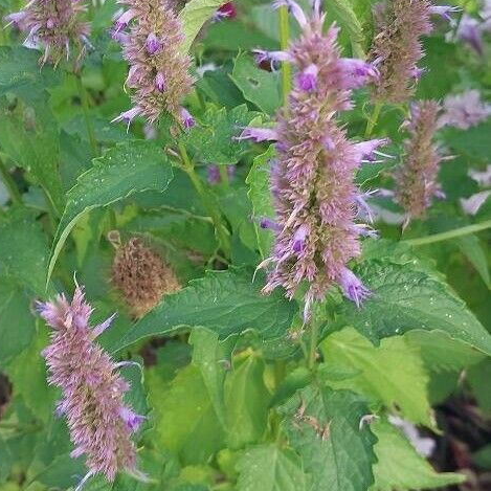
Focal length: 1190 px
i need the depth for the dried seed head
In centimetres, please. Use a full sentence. The distance from the camera to the dried seed head is 42.1 centimeters.
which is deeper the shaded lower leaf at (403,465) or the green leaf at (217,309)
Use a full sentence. Comparing the green leaf at (217,309) and the shaded lower leaf at (403,465), the more distant object is the shaded lower leaf.
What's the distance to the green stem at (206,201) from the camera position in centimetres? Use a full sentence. The green stem at (206,201) lies at roughly 40.9 centimeters from the camera.
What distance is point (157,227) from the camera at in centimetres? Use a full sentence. The depth at point (157,227) is 48.6 centimeters.
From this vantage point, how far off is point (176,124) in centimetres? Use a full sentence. Seen from the camera, point (176,124) lies at a depth of 37.1 centimeters.
